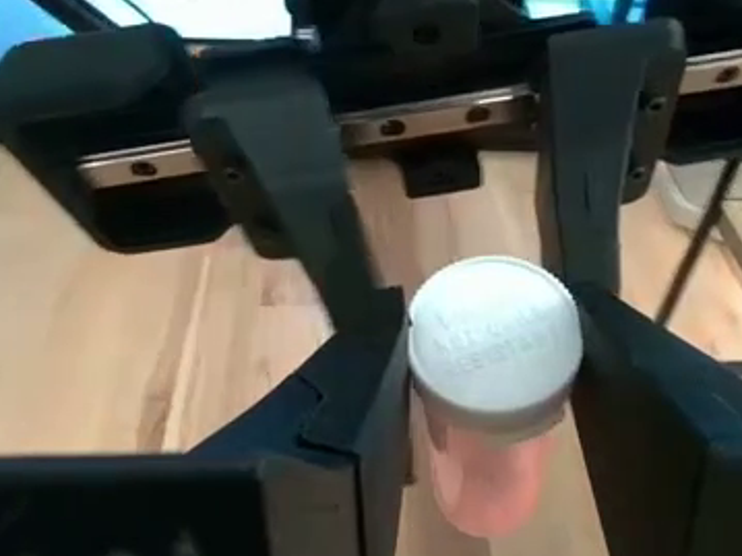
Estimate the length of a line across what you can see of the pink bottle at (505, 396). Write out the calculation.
Real span ~ 1.9 cm
Edges: (420, 396), (565, 396)
Apparent span = 565 - 420 = 145 px
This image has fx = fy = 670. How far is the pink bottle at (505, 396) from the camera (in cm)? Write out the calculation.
Distance = focal length * real span / apparent span = 670 * 1.9 / 145 = 8.8 cm
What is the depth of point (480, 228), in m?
0.531
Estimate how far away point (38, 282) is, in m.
0.447
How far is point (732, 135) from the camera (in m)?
0.165
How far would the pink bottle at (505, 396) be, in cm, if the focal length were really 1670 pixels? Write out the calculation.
Distance = focal length * real span / apparent span = 1670 * 1.9 / 145 = 21.9 cm
